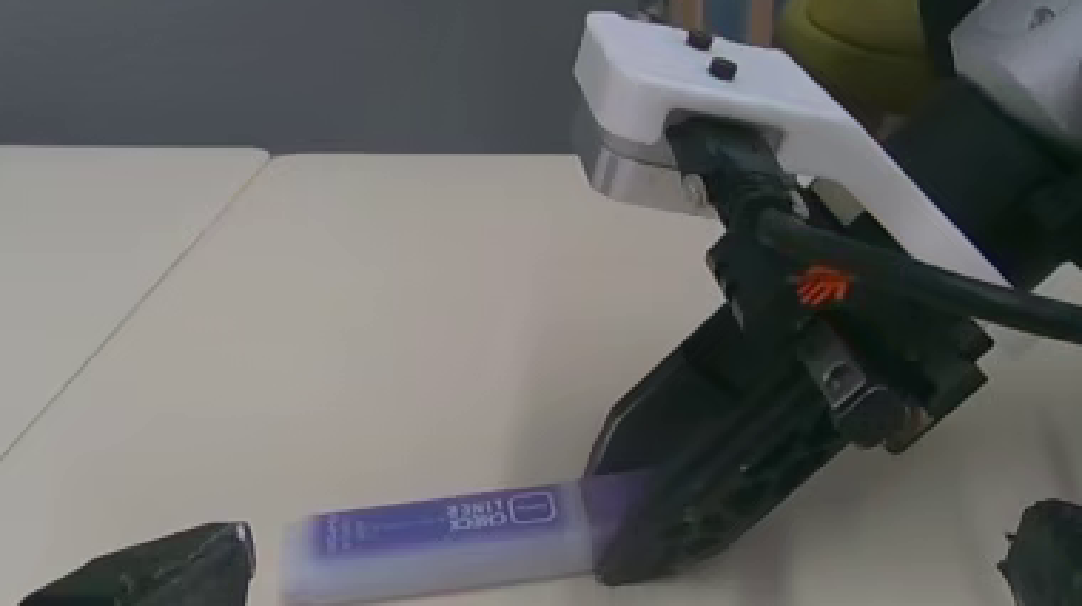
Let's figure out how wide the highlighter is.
Around 1.0 inches
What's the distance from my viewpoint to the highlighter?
Around 11.3 inches
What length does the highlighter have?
Around 3.5 inches
